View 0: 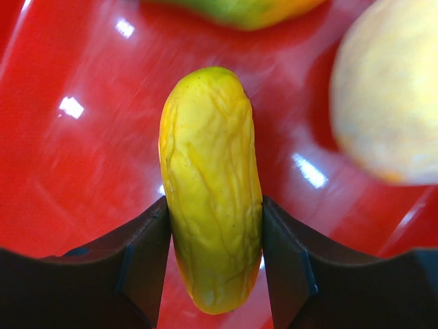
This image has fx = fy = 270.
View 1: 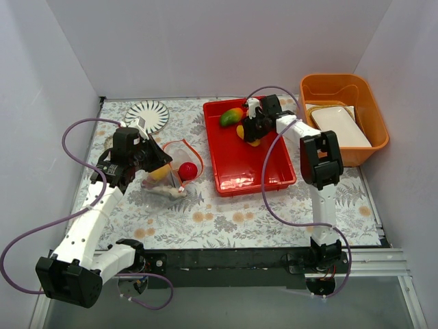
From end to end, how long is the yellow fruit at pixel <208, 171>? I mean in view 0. The longest visible dimension of the yellow fruit at pixel <208, 171> is 4.5 inches.
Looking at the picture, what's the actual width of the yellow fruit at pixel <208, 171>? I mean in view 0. The yellow fruit at pixel <208, 171> measures 1.7 inches across.
